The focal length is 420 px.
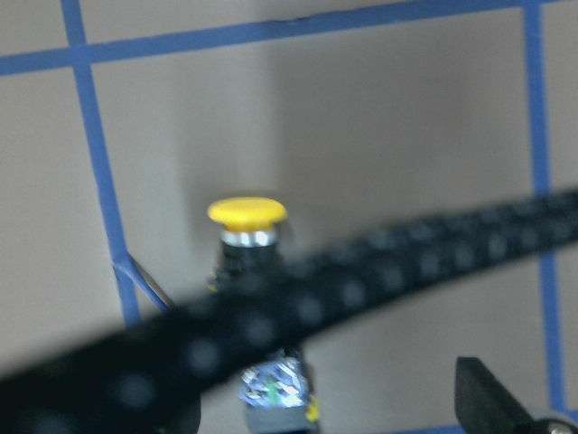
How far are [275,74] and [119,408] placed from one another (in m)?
0.173

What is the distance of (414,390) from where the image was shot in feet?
0.826

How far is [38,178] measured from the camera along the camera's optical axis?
0.235 m

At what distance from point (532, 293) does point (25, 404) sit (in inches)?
9.80

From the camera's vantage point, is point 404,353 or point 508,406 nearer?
point 508,406

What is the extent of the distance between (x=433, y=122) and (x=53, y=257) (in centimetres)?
22.8

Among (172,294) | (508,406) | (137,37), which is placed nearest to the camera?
(508,406)

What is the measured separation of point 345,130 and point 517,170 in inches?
3.85

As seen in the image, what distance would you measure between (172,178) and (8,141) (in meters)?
0.093

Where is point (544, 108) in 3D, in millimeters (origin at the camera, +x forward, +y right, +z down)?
(227, 137, -60)

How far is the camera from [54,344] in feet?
0.819

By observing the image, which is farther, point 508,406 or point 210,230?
point 210,230

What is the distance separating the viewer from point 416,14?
8.69 inches

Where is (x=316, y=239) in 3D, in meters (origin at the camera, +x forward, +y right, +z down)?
(0.239, 0.014, 0.012)

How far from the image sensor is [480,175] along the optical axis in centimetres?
23.3

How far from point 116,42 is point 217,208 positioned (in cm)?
10.6

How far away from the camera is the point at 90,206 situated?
237 mm

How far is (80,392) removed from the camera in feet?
0.423

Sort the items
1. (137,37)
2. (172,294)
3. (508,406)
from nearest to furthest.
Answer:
(508,406) < (137,37) < (172,294)

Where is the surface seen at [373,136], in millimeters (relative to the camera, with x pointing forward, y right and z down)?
(230, 45, -45)

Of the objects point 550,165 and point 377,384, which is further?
point 377,384

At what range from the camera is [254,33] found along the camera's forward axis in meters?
0.222

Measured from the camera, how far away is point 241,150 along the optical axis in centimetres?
23.1
